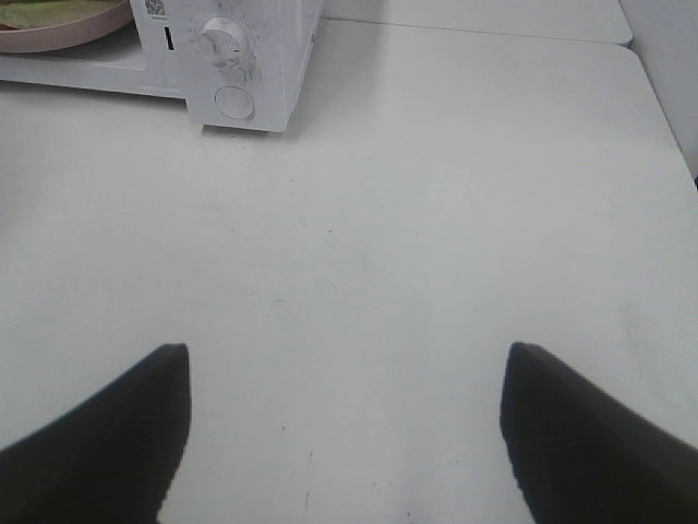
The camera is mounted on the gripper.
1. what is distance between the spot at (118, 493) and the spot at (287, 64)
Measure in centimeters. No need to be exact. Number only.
44
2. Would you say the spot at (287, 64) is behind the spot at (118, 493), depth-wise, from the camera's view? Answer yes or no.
Yes
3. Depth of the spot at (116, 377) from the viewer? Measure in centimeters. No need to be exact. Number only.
38
